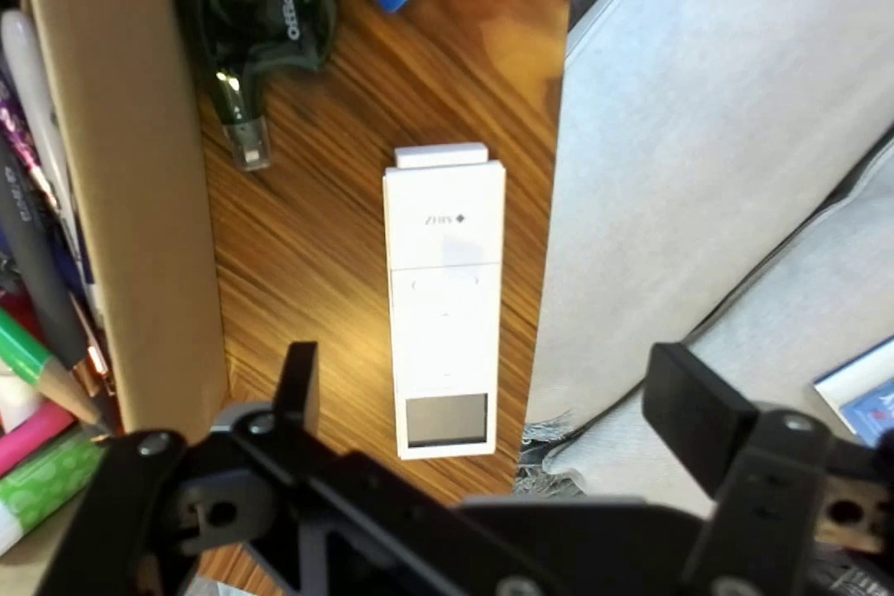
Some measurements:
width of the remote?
roughly 4.3 cm
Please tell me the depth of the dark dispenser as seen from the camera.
I'd estimate 19.2 cm.
